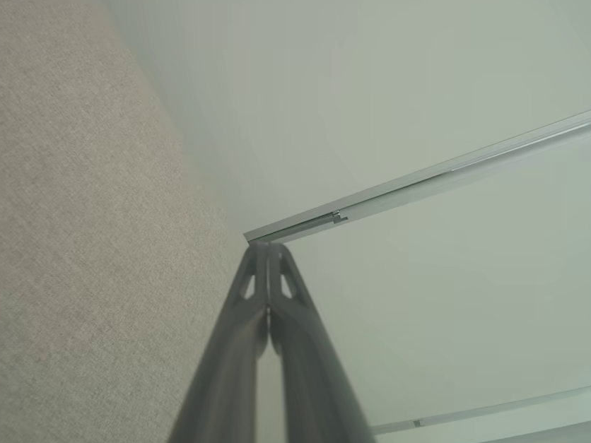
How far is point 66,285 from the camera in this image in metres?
0.187

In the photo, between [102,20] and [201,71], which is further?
[201,71]

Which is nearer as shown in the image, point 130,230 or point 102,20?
point 130,230

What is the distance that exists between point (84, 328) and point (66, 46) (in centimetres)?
22.6

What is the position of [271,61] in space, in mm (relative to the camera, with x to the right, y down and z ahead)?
(-39, -263, 569)

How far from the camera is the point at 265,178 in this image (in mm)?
691

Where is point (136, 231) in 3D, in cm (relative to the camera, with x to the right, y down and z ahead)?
(-12.3, 0.8, 25.9)

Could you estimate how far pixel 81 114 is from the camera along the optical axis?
25.0cm

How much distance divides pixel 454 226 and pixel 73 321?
0.717 meters

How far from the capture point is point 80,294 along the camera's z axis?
19.4 cm

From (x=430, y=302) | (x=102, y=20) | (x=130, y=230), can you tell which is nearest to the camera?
(x=130, y=230)

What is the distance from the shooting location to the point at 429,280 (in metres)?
0.815

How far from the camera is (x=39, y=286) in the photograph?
173 millimetres

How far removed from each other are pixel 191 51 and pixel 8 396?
55.2cm

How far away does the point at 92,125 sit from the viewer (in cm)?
25.7

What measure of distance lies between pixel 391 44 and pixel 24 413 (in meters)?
0.622

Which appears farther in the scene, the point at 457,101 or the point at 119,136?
the point at 457,101

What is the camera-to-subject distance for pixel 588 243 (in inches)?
29.17

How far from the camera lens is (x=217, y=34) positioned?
54.4cm

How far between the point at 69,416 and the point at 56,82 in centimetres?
22.3

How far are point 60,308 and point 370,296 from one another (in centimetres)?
74.3

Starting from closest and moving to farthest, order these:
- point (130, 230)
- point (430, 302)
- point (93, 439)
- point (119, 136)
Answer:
point (93, 439), point (130, 230), point (119, 136), point (430, 302)

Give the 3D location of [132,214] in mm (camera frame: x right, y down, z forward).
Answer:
(-127, -5, 262)
